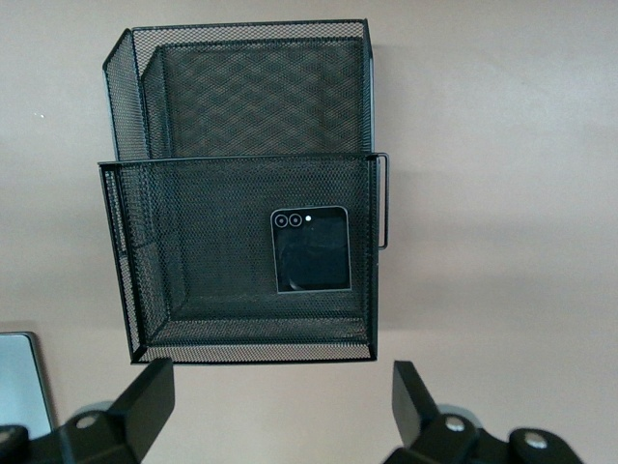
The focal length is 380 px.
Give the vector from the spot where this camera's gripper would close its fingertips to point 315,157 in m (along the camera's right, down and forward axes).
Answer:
(0.014, -0.129, 0.174)

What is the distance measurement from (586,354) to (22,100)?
82.3 cm

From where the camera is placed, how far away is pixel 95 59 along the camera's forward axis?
1.486 ft

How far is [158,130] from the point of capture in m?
0.442

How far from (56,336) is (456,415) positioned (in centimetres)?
60.1

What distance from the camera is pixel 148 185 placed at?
39.7 cm

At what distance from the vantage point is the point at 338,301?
18.86 inches

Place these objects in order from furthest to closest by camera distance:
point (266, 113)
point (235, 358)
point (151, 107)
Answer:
point (266, 113)
point (151, 107)
point (235, 358)

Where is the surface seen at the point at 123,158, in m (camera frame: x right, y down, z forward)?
(-0.181, -0.073, 0.358)

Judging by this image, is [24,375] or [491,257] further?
[24,375]

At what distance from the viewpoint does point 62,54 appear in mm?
453

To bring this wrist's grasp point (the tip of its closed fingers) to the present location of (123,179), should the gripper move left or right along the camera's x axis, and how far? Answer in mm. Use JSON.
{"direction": "left", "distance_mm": 168}

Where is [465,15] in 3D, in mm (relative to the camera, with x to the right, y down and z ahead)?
(180, -254, 432)

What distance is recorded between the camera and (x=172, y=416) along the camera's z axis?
560 millimetres

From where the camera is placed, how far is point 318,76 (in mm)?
450

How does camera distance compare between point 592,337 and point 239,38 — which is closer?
point 239,38

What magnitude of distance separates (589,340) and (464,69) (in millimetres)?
407

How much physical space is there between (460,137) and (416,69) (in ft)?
0.325

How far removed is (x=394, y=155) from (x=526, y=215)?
0.623 feet

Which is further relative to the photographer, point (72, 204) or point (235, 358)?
point (72, 204)

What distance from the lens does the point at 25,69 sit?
1.500 ft

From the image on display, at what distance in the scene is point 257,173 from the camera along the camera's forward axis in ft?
1.546

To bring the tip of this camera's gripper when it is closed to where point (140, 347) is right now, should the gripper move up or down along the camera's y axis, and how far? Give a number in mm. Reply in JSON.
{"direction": "down", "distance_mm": 56}

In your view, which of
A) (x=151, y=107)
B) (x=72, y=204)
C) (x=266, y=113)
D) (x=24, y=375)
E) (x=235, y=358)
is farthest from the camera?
(x=24, y=375)

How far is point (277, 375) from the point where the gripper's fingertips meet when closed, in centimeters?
40.5

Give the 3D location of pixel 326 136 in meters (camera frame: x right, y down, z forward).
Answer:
(0.019, -0.120, 0.466)

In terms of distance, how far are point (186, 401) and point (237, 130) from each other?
0.400 metres
